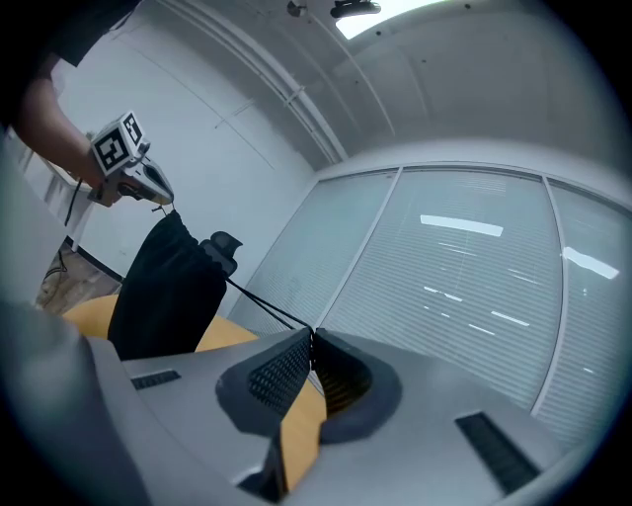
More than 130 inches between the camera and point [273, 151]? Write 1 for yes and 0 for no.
0

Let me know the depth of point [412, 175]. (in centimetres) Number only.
94.8

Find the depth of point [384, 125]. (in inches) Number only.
57.2

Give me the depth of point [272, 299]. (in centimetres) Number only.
118.3

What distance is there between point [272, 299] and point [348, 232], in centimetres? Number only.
80.8

